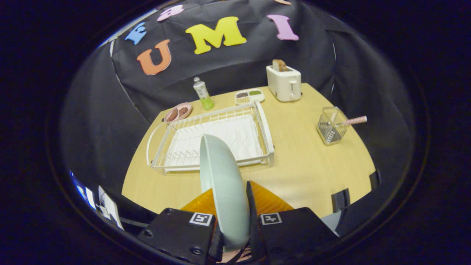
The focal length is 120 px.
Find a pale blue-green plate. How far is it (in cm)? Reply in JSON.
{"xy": [220, 176], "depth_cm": 9.5}
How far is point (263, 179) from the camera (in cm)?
29.0
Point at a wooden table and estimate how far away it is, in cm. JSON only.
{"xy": [301, 173], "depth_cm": 27.9}
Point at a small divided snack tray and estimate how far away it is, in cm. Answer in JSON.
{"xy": [249, 96], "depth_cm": 62.7}
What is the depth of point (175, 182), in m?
0.330
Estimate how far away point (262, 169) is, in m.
0.312
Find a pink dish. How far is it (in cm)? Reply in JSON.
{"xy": [178, 112], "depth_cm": 66.7}
